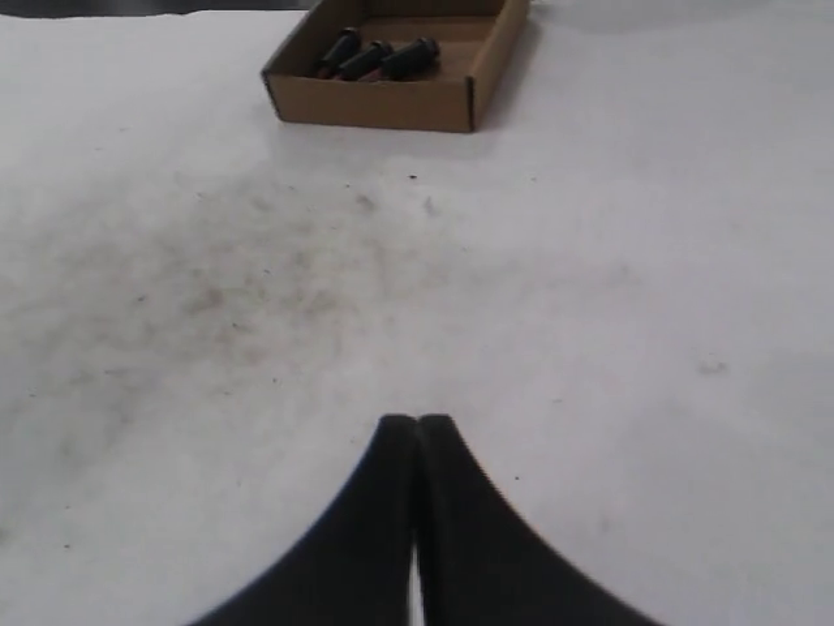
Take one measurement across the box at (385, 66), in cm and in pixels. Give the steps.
Actual span: about 16.4 cm
Opposite edges: (265, 66), (506, 66)
Span in pixels = 506 - 265 = 241 px
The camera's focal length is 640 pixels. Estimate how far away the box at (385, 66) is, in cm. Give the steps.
Distance from the camera = focal length * actual span / span in pixels = 640 * 16.4 / 241 = 43.6 cm
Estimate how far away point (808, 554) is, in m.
0.22
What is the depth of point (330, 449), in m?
0.28
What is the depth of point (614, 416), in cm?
26.6
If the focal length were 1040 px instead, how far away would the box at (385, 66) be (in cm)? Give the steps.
Distance from the camera = focal length * actual span / span in pixels = 1040 * 16.4 / 241 = 70.8 cm
